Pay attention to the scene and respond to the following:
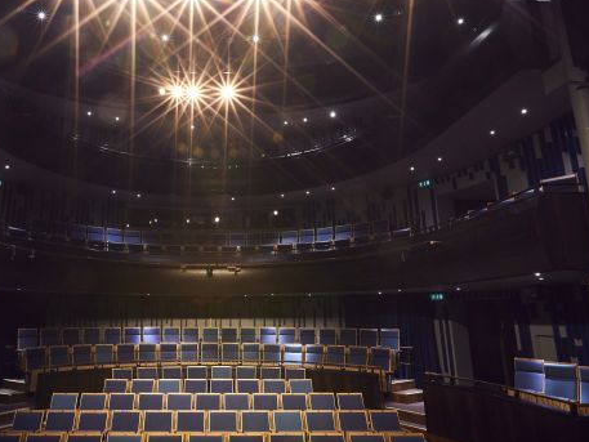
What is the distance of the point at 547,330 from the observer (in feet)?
27.6

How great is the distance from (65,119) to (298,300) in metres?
8.95

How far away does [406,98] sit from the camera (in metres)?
9.14

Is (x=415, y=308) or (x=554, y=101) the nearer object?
(x=554, y=101)

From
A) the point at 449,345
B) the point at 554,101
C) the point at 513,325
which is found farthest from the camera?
the point at 449,345

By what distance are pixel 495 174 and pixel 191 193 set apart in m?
7.77

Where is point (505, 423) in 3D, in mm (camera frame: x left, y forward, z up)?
(-2760, 6409, -2714)

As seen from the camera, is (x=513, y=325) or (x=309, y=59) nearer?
(x=513, y=325)

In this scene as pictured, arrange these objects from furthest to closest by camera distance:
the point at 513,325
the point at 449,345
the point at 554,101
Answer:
the point at 449,345 → the point at 513,325 → the point at 554,101

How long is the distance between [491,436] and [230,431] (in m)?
3.70

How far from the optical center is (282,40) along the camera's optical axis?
11.8 m

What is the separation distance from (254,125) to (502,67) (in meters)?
8.25

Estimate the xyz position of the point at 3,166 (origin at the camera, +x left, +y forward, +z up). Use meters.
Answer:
(7.14, 9.48, 1.33)

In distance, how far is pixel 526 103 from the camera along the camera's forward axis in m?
7.84

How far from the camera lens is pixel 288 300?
41.8 ft

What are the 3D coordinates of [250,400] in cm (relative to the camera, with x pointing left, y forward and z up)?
(67, 628, -261)

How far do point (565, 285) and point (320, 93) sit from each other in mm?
7755

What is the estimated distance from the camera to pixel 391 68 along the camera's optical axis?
11.5 m

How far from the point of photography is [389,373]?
9004mm

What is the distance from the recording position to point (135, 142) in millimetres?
13268

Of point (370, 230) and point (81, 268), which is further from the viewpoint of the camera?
point (370, 230)

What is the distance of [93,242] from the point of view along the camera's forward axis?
10.5m

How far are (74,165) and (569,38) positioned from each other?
32.9 ft
